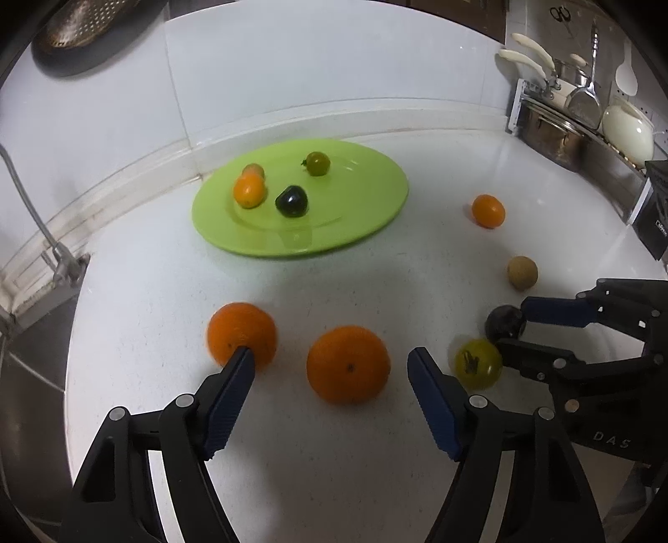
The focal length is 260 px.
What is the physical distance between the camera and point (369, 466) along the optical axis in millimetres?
106

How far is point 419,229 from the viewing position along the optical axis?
213 mm

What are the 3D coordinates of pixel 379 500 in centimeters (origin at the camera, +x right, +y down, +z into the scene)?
(2.5, 10.9, 9.4)

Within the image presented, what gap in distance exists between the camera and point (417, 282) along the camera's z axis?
178mm

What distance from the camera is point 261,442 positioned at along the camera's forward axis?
0.378ft

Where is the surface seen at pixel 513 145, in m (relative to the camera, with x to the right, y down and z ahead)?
(0.406, -0.305, 0.402)

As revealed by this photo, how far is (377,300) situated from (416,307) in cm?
2.7

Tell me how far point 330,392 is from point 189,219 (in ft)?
0.77

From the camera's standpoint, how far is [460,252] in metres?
0.20

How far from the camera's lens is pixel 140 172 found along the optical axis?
259mm

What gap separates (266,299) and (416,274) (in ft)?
0.36

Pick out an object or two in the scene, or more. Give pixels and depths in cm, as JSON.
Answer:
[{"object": "green fruit", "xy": [478, 364], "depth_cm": 11.6}, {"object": "dark plum", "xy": [291, 201], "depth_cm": 20.7}, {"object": "tan round fruit", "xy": [522, 273], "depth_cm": 15.7}, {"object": "large orange", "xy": [347, 364], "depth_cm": 11.1}, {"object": "small orange fruit", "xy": [487, 211], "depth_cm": 20.1}, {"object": "green plate", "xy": [368, 209], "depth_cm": 21.3}]

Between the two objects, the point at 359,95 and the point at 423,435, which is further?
the point at 359,95

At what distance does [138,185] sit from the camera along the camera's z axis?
266mm

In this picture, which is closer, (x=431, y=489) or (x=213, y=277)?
(x=431, y=489)

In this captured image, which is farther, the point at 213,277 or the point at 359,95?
the point at 359,95

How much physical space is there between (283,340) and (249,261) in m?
0.08

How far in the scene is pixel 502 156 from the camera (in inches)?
13.65
